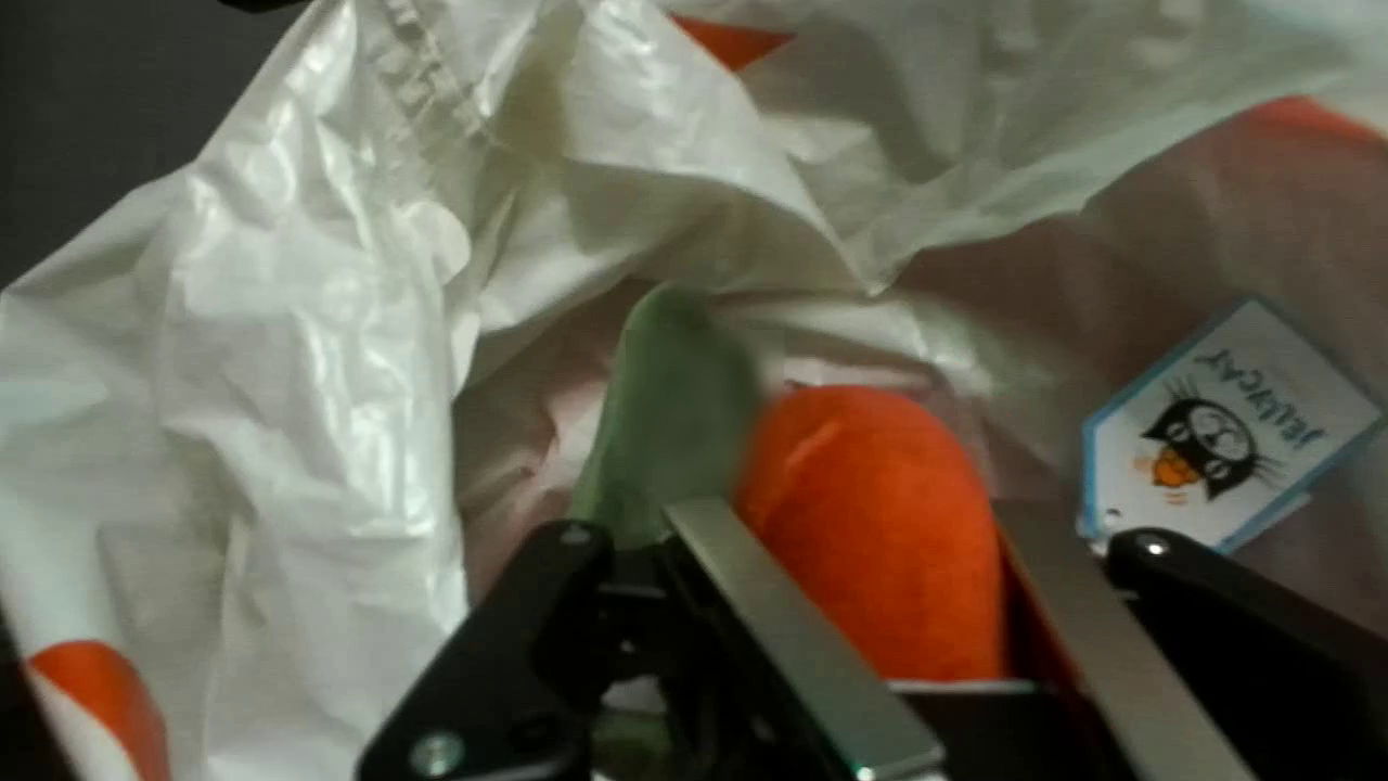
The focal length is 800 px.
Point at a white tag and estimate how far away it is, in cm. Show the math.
Pixel: (1225, 423)
Opposite edges: (1153, 367), (1273, 523)
Span in the image = sqrt((1273 - 1153)^2 + (523 - 367)^2) = 197 px
Real span ≈ 3.7 cm
Distance from the camera = focal length * real span / span in the image = 800 * 3.7 / 197 = 15.0 cm
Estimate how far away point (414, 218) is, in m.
0.190
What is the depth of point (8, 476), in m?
0.160
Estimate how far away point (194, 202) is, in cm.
16.6
